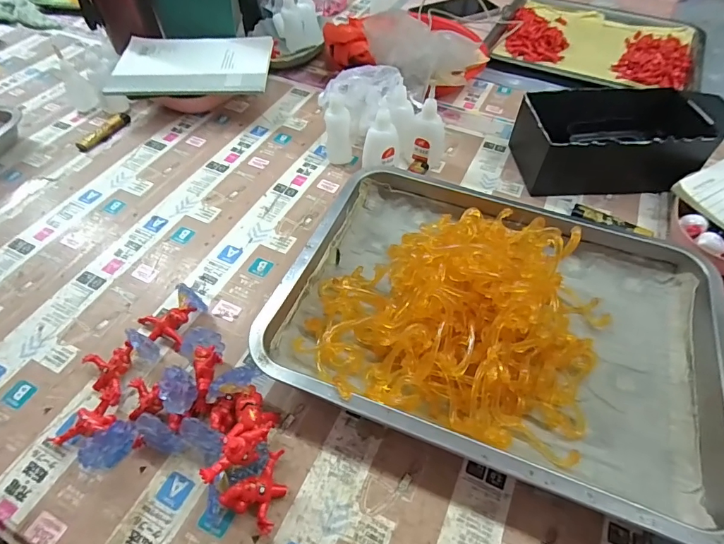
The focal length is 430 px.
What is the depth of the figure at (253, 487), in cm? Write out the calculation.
Edges: (283, 450), (236, 513)
Real span ≈ 5.2 cm
Span in the image = √((283 − 236)² + (513 − 450)²) = 79 px
Distance from the camera = focal length × real span ÷ span in the image = 430 × 5.2 ÷ 79 = 28.3 cm
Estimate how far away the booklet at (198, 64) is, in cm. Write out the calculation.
Edges: (113, 68), (269, 67)
Real span ≈ 20.9 cm
Span in the image = √((269 − 113)² + (68 − 67)²) = 156 px
Distance from the camera = focal length × real span ÷ span in the image = 430 × 20.9 ÷ 156 = 57.6 cm
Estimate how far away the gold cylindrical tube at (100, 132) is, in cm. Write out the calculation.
Edges: (79, 151), (128, 114)
Real span ≈ 8.3 cm
Span in the image = √((128 − 79)² + (151 − 114)²) = 61 px
Distance from the camera = focal length × real span ÷ span in the image = 430 × 8.3 ÷ 61 = 58.5 cm
